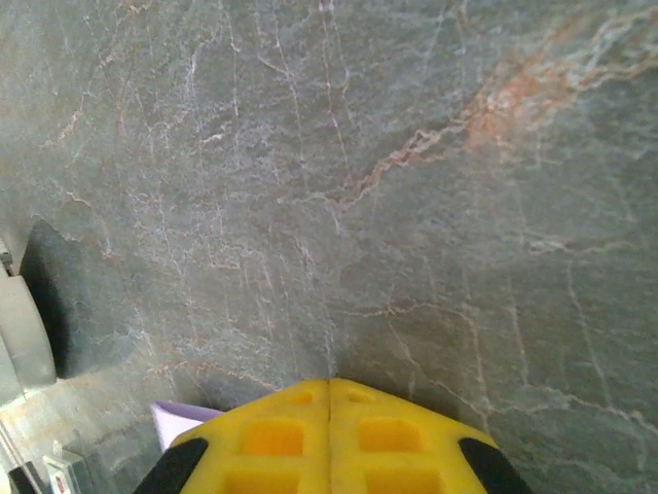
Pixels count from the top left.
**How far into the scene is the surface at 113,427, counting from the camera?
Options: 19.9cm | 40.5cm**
19.9cm

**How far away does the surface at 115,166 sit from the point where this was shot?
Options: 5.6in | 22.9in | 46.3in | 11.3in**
5.6in

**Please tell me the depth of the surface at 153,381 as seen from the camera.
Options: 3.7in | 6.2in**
6.2in

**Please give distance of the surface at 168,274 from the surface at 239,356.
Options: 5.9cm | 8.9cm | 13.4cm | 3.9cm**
3.9cm

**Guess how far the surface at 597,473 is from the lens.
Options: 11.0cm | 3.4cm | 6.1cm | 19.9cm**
6.1cm

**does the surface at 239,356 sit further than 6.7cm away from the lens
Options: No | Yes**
Yes

